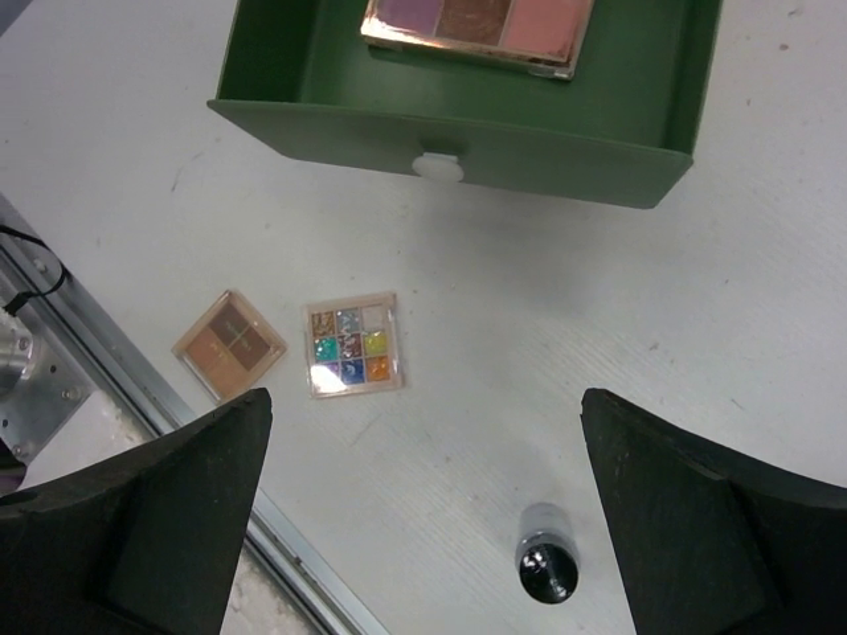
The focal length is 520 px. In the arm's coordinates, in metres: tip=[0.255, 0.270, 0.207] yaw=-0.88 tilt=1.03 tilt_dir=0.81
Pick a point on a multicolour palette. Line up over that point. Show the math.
Multicolour palette: pixel (351, 334)
Spot straight below the gripper: (487, 409)
Error right in the image ≈ -0.099 m
Error up in the image ≈ 0.056 m
Image right, in the arm's axes = (cos(yaw), sin(yaw)) = (cos(-0.88), sin(-0.88)) = (0.637, -0.771)
Image up, in the arm's axes = (-sin(yaw), cos(yaw)) = (0.771, 0.637)
Move = error right · image right + error up · image up = -0.099 · (0.637, -0.771) + 0.056 · (0.771, 0.637) = (-0.020, 0.112) m
Goal = tip + move = (0.255, 0.270) + (-0.020, 0.112) = (0.235, 0.382) m
Length of the move = √((-0.020)² + 0.112²) = 0.114 m
Lined up before the move (within 0.02 m)? 0.114 ≥ 0.02, so no
